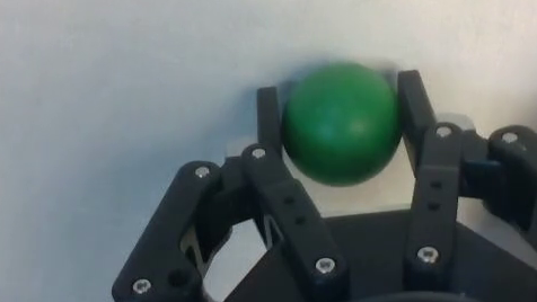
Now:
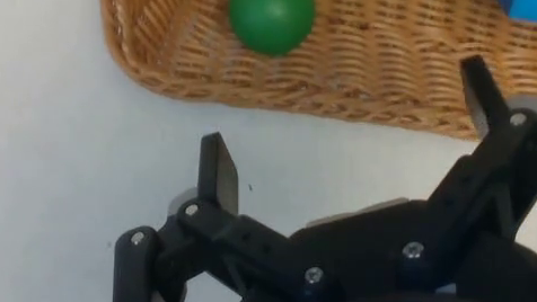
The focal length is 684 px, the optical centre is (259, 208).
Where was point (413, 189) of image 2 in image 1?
out of view
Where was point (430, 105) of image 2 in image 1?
out of view
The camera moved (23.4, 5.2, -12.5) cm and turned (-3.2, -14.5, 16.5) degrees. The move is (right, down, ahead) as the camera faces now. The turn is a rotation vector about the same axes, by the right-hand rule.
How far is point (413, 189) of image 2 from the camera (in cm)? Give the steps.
In image 1: out of view, so can't triangulate
Depth ≈ 44.3 cm
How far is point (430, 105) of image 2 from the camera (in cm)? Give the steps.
In image 1: out of view, so can't triangulate
Depth ≈ 34.6 cm
